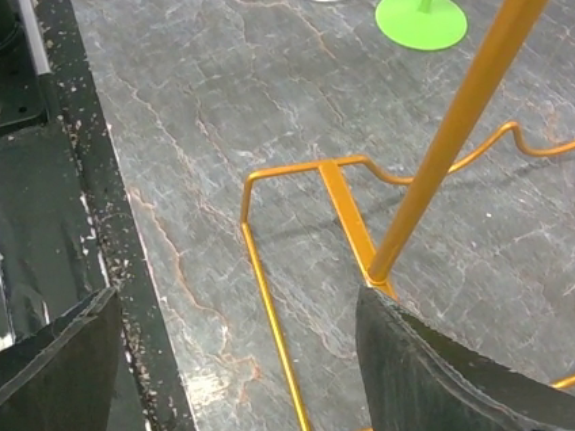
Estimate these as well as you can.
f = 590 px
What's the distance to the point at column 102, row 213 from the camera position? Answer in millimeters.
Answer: 372
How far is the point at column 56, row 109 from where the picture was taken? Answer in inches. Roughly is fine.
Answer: 16
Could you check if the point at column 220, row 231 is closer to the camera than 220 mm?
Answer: nope
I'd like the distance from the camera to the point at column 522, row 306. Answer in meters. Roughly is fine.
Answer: 0.36
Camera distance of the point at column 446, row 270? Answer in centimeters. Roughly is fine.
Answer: 37
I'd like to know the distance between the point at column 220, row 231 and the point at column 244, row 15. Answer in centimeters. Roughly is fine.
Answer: 21
